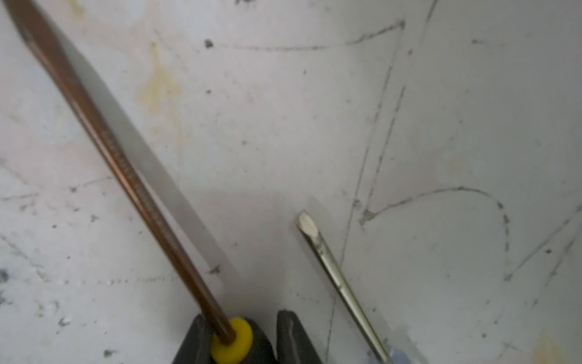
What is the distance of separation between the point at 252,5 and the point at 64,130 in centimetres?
5.8

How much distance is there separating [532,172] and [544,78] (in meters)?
0.032

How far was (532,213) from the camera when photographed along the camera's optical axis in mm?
132

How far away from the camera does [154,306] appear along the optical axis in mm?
92

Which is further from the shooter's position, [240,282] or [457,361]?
[457,361]

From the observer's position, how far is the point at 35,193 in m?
0.069

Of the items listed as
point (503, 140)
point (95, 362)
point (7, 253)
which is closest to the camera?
point (7, 253)

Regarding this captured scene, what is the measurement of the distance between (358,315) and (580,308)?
120 millimetres

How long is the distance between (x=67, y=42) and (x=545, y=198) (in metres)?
0.169

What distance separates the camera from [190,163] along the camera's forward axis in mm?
81

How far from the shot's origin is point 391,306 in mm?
125

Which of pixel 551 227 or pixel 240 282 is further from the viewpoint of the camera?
pixel 551 227

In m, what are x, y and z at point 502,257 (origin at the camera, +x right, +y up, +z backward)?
(0.082, -0.027, -0.135)

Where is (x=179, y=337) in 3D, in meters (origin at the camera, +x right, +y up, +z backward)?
(-0.039, -0.050, -0.099)

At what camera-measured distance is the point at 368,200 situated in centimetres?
10.5

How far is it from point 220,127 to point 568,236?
0.490 feet

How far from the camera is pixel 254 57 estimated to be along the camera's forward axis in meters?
0.077

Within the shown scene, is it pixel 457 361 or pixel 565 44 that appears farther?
pixel 457 361

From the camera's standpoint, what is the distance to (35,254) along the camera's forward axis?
74mm

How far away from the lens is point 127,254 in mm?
83

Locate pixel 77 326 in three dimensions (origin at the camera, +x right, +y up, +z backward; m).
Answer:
(-0.068, -0.043, -0.085)

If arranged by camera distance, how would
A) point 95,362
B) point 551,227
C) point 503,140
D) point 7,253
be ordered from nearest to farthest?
1. point 7,253
2. point 95,362
3. point 503,140
4. point 551,227

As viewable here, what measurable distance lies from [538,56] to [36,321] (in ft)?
0.582
